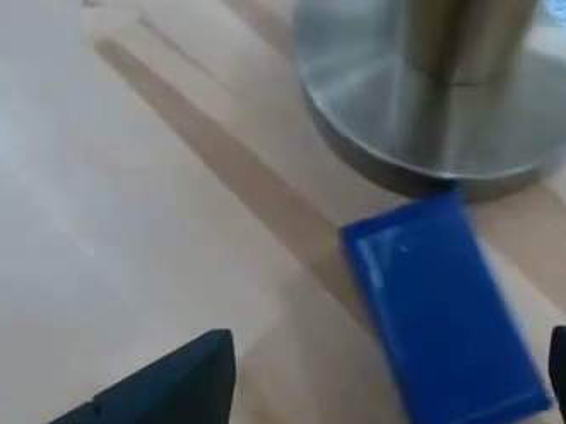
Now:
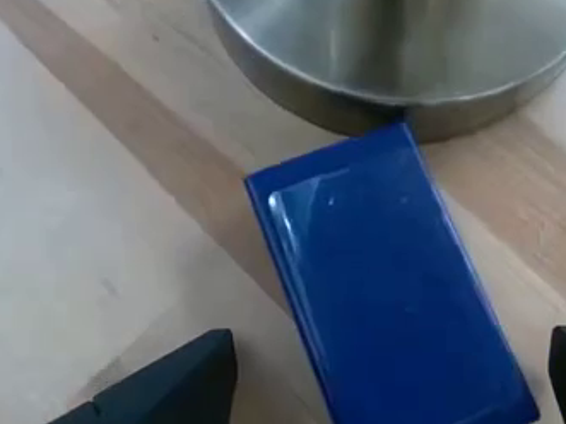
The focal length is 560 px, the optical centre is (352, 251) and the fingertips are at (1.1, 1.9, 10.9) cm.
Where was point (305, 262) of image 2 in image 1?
[384, 291]
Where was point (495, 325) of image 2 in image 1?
[519, 338]
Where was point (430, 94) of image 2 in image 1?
[474, 171]
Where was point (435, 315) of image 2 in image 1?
[477, 330]
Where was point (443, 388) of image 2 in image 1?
[482, 383]
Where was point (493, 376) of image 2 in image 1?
[517, 375]
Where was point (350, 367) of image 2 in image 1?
[418, 366]
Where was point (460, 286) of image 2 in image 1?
[496, 310]
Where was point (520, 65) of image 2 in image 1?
[542, 149]
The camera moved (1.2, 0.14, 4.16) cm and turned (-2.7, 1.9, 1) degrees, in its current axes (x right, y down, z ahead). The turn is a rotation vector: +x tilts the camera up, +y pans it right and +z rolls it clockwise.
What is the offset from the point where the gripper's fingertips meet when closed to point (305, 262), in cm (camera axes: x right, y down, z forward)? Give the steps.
Same point in image 1: (384, 291)
Lens distortion: small
Corrected for the turn = (384, 291) rotated by (2.7, -1.9, -1) degrees = (366, 264)
Shift in x = 366 − 305 = 61 px
Pixels from centre = 366 − 352 = 14 px
Depth = (focal length × move right − pixels from centre × move ahead) ÷ shift = (560 × 1.2 − 14 × 4.16) ÷ 61 = (672 − 58.24) ÷ 61 = 613.76 ÷ 61 = 10.1 cm
Right of the camera = (x − centre x) × depth ÷ focal length = (305 − 352) × 10.1 ÷ 560 = -0.8 cm
Down from the camera = (y − centre y) × depth ÷ focal length = (262 − 251) × 10.1 ÷ 560 = 0.2 cm
Offset = (right, down, depth) − fingertips = (-0.8, 0.2, 10.1) − (1.1, 1.9, 10.9) = (-1.9, -1.7, -0.8) cm
Between the fingers? no
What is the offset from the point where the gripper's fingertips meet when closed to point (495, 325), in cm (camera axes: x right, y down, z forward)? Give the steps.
Same point in image 1: (519, 338)
Lens distortion: small
Corrected for the turn = (519, 338) rotated by (2.7, -1.9, -1) degrees = (499, 308)
Shift in y = 308 − 325 = -17 px
Pixels from centre = 308 − 251 = 57 px
Depth = (focal length × move down − pixels from centre × move ahead) ÷ shift = (560 × 0.14 − 57 × 4.16) ÷ (-17) = (78.4 − 237.12) ÷ (-17) = -158.72 ÷ (-17) = 9.3 cm
Right of the camera = (x − centre x) × depth ÷ focal length = (495 − 352) × 9.3 ÷ 560 = 2.4 cm
Down from the camera = (y − centre y) × depth ÷ focal length = (325 − 251) × 9.3 ÷ 560 = 1.2 cm
Offset = (right, down, depth) − fingertips = (2.4, 1.2, 9.3) − (1.1, 1.9, 10.9) = (1.3, -0.7, -1.6) cm
Between the fingers? maybe
